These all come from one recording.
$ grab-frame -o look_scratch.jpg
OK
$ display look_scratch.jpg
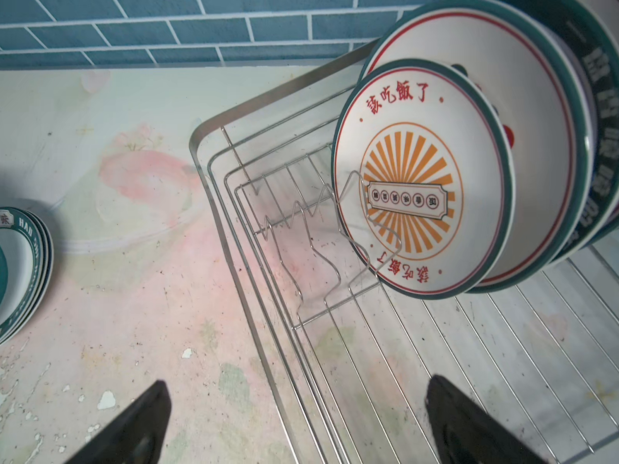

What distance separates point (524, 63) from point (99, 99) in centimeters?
It comes to 54.0 cm.

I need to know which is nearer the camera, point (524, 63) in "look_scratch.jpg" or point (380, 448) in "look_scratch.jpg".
Point (524, 63) in "look_scratch.jpg" is nearer.

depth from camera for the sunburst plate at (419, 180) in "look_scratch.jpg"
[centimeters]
It's about 21.8 cm away.

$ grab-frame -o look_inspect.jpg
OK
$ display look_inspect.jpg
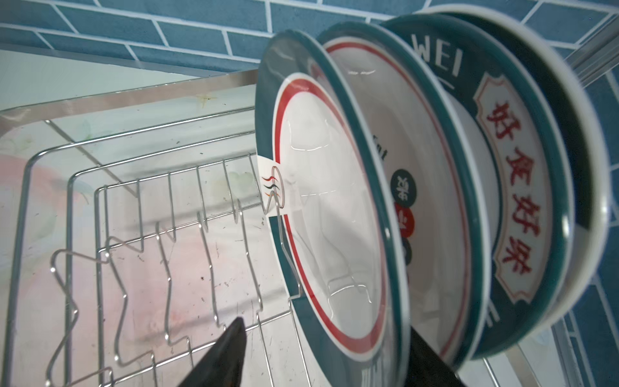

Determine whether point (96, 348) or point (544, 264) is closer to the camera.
It's point (544, 264).

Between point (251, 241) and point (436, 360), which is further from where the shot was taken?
I think point (251, 241).

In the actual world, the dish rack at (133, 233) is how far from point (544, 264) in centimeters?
Around 33.0 cm, point to point.

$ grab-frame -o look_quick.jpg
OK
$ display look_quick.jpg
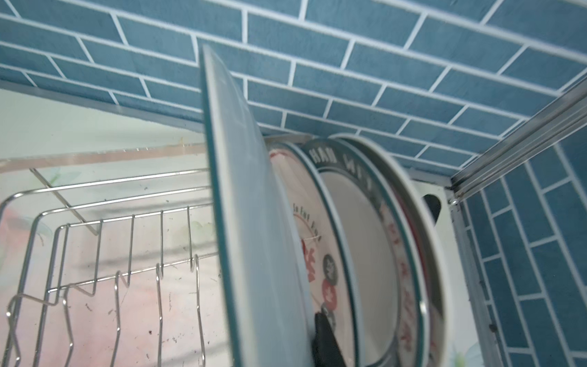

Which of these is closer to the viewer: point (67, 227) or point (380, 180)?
Closer: point (380, 180)

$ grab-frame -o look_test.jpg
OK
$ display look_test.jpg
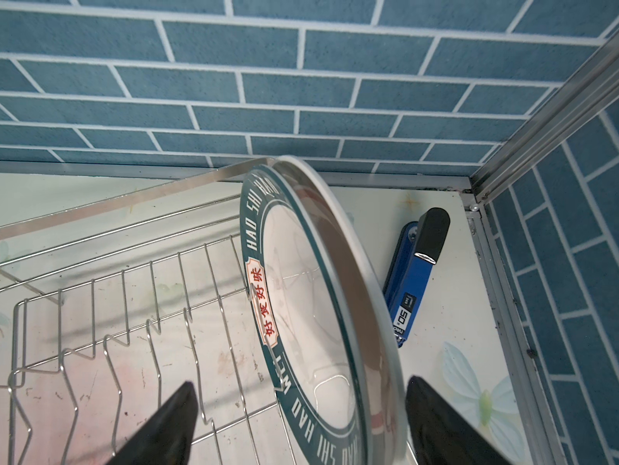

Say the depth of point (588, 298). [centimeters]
About 29.5 cm from the camera.

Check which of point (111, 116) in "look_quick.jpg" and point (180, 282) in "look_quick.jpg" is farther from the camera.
Point (111, 116) in "look_quick.jpg" is the farther one.

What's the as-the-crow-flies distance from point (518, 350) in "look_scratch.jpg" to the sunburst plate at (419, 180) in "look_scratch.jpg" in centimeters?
20.7 cm

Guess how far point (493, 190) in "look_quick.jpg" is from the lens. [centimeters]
40.4 cm from the camera.

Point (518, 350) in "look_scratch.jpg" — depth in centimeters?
I'd say 27.7 cm.

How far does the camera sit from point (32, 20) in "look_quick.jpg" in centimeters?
Point (32, 20) in "look_quick.jpg" sits about 30.7 cm away.

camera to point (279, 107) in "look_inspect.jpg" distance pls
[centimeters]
Close to 14.8 cm.

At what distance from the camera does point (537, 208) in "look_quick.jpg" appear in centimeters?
I'd say 33.0 cm.

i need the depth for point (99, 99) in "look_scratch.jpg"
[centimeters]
It's roughly 41.4 cm from the lens.

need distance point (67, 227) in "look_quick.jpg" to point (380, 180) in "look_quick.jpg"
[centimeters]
About 35.5 cm apart.

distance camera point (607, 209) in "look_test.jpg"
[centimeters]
28.5 cm.

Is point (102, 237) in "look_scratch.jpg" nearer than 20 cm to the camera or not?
no

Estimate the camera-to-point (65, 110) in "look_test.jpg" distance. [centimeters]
30.1 cm or so.

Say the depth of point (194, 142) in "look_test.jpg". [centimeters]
Its depth is about 35.4 cm.

